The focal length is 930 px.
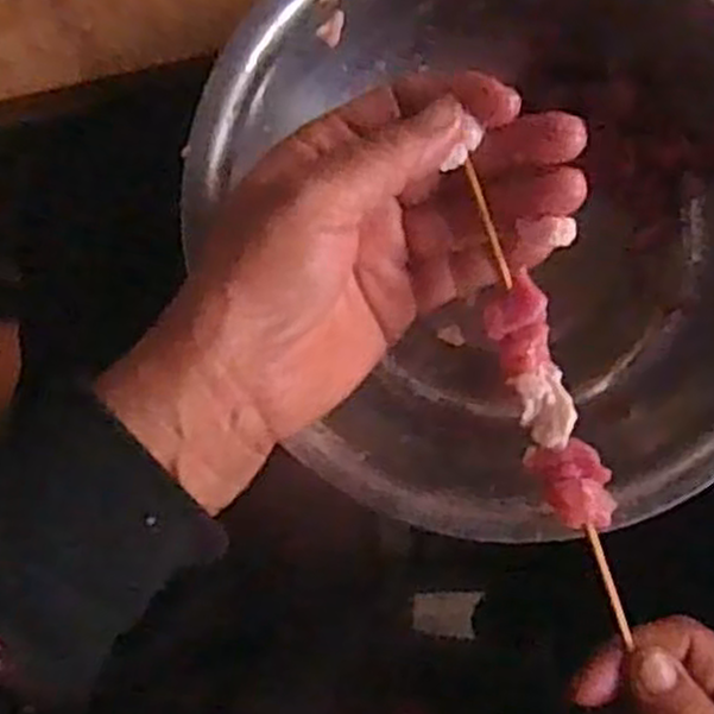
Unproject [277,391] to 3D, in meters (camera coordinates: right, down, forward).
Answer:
(-0.023, 0.010, 0.283)

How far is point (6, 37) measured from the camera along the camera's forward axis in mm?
384

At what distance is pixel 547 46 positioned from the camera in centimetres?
38.2

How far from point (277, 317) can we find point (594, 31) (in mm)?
200

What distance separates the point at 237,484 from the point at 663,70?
237mm

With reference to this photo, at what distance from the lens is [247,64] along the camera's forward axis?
334 millimetres

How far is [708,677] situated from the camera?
292mm

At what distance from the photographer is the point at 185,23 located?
0.386 metres

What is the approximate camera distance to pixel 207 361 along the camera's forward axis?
0.889ft

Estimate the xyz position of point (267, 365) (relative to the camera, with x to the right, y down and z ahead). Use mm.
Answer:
(-25, 2, 278)

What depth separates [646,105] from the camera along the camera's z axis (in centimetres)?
37.5

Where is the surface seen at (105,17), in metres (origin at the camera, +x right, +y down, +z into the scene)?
(-0.099, -0.137, 0.383)

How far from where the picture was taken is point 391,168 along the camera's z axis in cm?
27.3

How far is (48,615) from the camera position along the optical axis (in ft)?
0.909

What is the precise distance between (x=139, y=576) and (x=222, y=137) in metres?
0.152

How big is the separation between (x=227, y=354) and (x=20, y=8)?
8.00 inches

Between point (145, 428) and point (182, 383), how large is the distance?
0.054 ft
